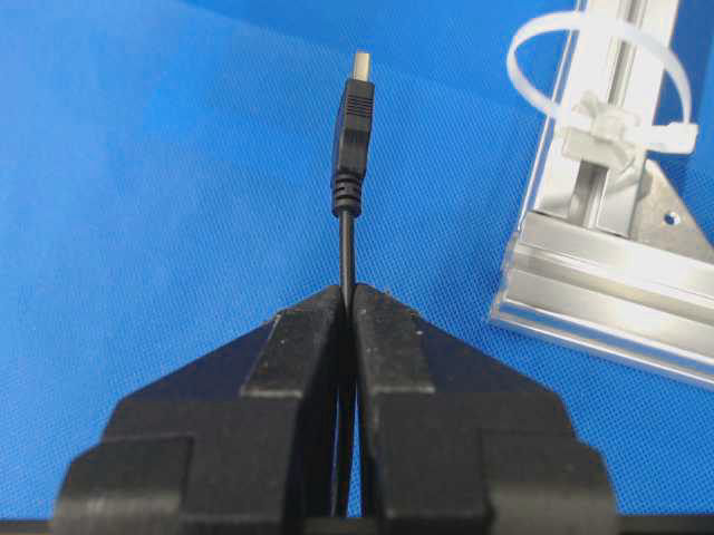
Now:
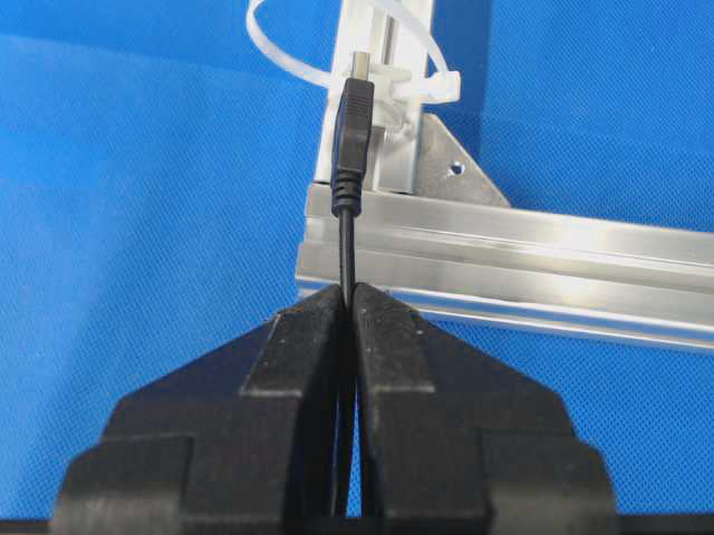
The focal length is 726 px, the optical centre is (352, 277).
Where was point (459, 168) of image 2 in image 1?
[672, 219]
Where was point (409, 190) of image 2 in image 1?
[625, 233]
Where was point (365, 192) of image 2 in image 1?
[581, 228]
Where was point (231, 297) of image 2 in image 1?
[420, 307]
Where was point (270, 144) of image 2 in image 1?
[474, 163]
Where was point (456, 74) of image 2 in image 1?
[694, 127]
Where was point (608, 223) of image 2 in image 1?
out of view
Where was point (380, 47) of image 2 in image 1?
[610, 87]
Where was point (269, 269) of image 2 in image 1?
[460, 285]
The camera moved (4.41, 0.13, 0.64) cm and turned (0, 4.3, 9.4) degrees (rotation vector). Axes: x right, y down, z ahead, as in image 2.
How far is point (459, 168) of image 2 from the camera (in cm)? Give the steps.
Match in image 1: (672, 219)
Lens distortion: small
With the camera's turn undone = (672, 219) rotated by (0, -4.3, -9.4) degrees = (596, 175)
Parallax in x = 596 - 459 = 137 px
Pixels from centre = 596 - 352 = 244 px
Depth = (focal length · move right - pixels from centre · move ahead) / parallax = (726 · 4.41 - 244 · 0.64) / 137 = (3201.66 - 156.16) / 137 = 3045.5 / 137 = 22.2 cm
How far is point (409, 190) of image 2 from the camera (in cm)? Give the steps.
Match in image 1: (625, 233)
Lens distortion: small
With the camera's turn undone = (625, 233) rotated by (0, -4.3, -9.4) degrees = (554, 196)
Parallax in x = 554 - 409 = 145 px
Pixels from centre = 554 - 352 = 202 px
Depth = (focal length · move right - pixels from centre · move ahead) / parallax = (726 · 4.41 - 202 · 0.64) / 145 = (3201.66 - 129.28) / 145 = 3072.38 / 145 = 21.2 cm
